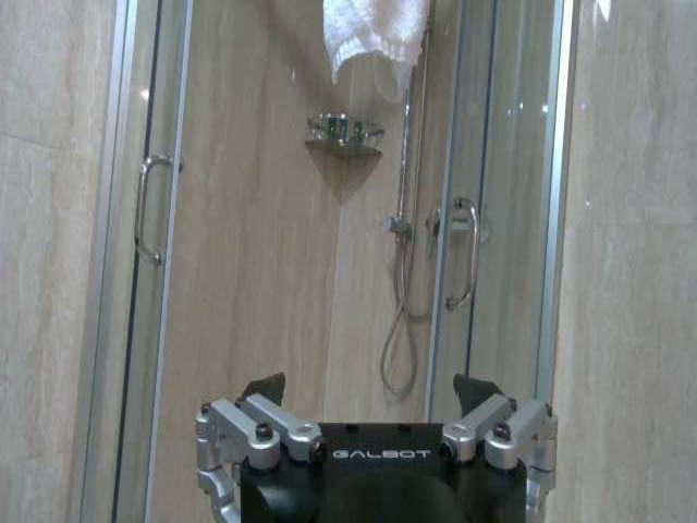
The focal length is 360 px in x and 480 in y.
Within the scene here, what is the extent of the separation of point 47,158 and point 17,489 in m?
0.612

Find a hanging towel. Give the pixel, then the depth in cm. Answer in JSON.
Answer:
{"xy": [374, 31], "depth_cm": 37.6}

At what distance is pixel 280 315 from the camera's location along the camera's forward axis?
1309 millimetres

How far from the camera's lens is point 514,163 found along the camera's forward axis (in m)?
0.826

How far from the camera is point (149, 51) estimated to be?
3.055ft

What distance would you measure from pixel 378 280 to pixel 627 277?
2.368ft

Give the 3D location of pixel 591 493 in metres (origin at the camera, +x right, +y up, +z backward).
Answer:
(0.523, -0.374, -0.761)

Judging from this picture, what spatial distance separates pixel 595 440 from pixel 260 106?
46.89 inches

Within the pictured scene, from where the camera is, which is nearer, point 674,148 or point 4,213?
point 674,148

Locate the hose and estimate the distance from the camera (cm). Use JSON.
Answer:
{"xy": [401, 293], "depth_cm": 118.2}

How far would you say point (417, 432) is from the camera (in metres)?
0.133

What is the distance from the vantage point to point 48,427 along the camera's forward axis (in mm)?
889

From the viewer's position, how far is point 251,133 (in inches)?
47.51

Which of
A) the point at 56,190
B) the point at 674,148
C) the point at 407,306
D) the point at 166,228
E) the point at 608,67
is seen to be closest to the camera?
the point at 166,228

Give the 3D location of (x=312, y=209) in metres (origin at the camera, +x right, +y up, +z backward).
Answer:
(-0.155, 0.159, -1.378)

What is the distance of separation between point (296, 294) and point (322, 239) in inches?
7.85

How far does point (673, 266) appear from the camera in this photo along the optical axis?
687 millimetres

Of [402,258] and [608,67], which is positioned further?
[402,258]

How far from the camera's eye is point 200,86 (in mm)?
1097
